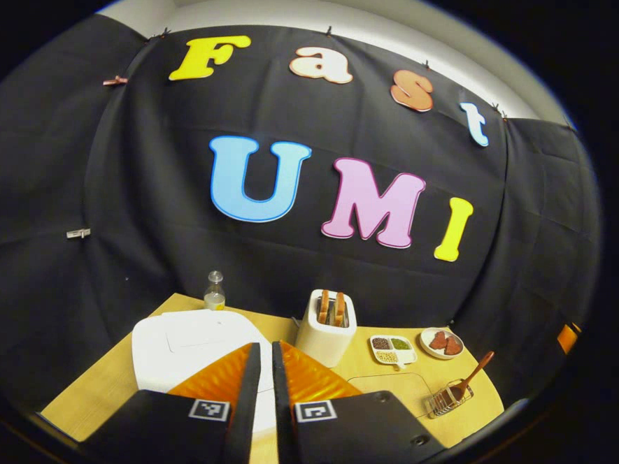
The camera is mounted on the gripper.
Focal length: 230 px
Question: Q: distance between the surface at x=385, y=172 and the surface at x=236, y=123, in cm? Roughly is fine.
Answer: That's roughly 53 cm.

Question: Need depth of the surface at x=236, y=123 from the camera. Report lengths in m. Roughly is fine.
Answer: 0.63 m or so.

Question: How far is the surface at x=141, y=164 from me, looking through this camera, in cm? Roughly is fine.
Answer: Looks like 57 cm.

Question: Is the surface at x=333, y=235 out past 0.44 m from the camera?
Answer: Yes.

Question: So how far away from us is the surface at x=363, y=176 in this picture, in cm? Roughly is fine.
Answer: Looks like 71 cm.

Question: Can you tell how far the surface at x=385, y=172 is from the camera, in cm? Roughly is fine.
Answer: It's about 71 cm away.

